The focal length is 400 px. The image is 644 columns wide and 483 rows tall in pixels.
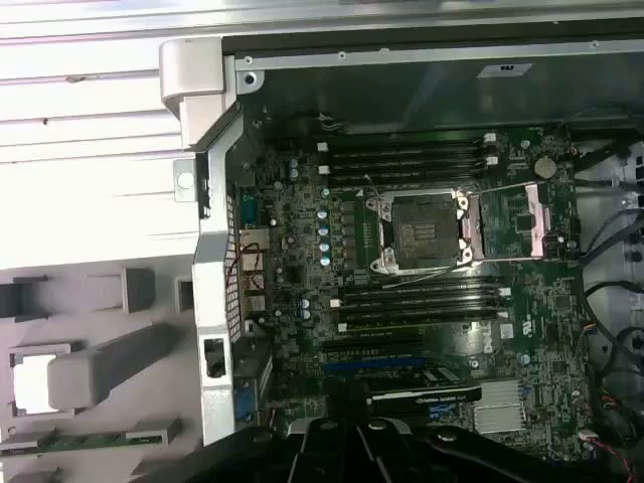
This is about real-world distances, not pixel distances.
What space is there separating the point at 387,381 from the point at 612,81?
0.888 feet

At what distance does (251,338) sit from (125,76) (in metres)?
0.28

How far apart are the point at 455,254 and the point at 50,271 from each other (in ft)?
1.22

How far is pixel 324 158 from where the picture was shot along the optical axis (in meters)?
0.35

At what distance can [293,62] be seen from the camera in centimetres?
21.1

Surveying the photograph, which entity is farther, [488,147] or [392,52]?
[488,147]

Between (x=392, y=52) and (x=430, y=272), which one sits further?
(x=430, y=272)

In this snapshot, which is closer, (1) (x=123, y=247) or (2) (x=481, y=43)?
(2) (x=481, y=43)

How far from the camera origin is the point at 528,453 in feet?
1.17

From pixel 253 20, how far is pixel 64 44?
18.2 cm

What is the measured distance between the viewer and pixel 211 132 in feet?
0.71

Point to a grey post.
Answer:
(106, 364)

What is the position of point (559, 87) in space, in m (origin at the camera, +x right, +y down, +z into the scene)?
(0.172, -0.115, 0.284)

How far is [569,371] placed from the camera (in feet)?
1.18

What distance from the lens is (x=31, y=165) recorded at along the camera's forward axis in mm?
372

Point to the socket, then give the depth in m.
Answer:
(425, 226), 0.359 m

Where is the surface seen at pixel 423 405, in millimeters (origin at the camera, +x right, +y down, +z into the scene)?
(73, 115, 287)

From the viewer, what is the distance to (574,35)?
0.22 meters

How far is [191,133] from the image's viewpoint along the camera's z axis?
0.21 metres
